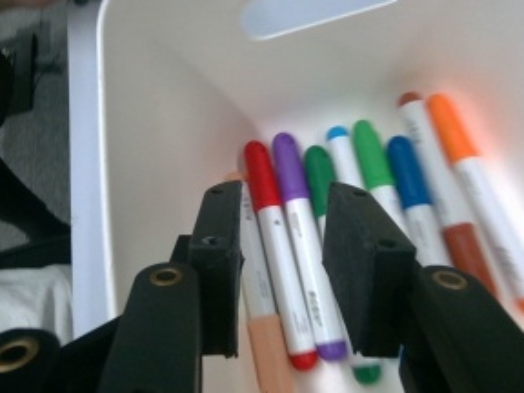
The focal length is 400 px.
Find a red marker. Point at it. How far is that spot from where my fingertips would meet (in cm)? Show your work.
Where the fingertips would meet: at (276, 207), depth ~ 11.2 cm
Red marker: at (277, 239), depth ~ 22.2 cm
Ahead = object depth - fingertip depth = 22.2 - 11.2 = 11.0 cm
Right of the fingertips ~ 0.9 cm
Down from the fingertips ~ 2.4 cm
Total distance = sqrt(ahead**2 + right**2 + down**2) = sqrt(11.0**2 + 0.9**2 + 2.4**2) = 11.3 cm
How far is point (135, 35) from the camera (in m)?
0.150
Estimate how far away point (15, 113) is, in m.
1.187
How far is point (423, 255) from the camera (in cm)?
20.9
